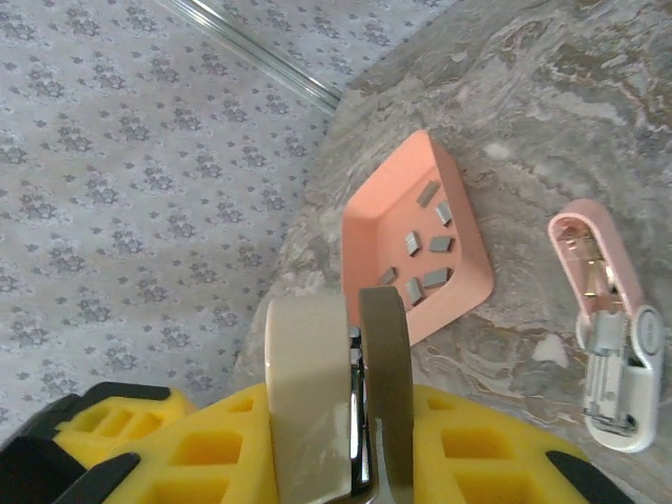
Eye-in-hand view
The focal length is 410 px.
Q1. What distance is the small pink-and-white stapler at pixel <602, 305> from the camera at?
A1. roughly 19.7 centimetres

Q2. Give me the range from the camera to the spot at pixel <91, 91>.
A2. roughly 63.9 centimetres

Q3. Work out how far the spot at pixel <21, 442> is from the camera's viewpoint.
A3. roughly 14.1 centimetres

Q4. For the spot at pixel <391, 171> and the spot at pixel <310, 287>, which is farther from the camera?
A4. the spot at pixel <310, 287>

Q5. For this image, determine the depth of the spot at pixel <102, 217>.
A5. roughly 64.1 centimetres

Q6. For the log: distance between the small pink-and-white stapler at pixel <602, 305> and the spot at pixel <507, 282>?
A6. roughly 8.4 centimetres

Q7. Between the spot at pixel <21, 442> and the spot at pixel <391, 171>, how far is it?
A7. roughly 35.0 centimetres

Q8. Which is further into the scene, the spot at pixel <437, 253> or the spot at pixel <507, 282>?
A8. the spot at pixel <437, 253>

